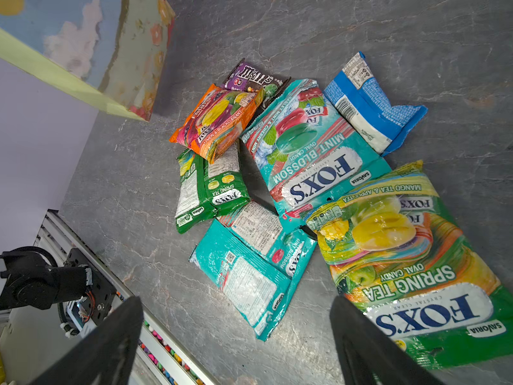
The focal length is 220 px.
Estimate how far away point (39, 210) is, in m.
0.624
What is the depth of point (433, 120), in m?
0.240
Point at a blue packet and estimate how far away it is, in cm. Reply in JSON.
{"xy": [383, 123], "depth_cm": 23.6}
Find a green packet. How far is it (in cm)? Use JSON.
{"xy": [214, 190], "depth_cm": 30.2}
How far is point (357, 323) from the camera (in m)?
0.075
